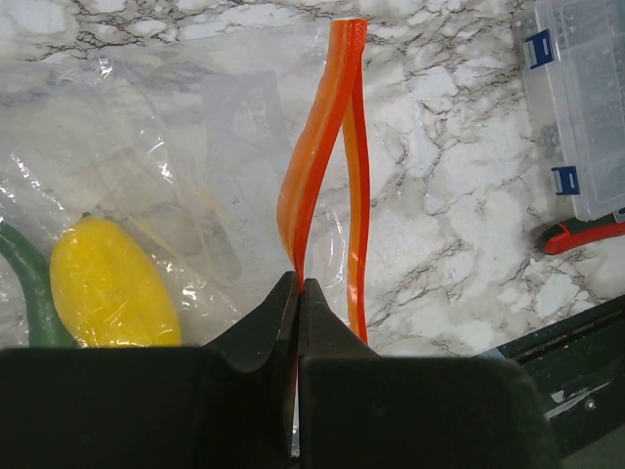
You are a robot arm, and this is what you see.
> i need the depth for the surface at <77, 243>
9.1 inches, roughly.
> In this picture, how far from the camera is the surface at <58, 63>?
Its depth is about 10.1 inches.
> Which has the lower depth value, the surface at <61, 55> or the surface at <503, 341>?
It looks like the surface at <61, 55> is nearer.
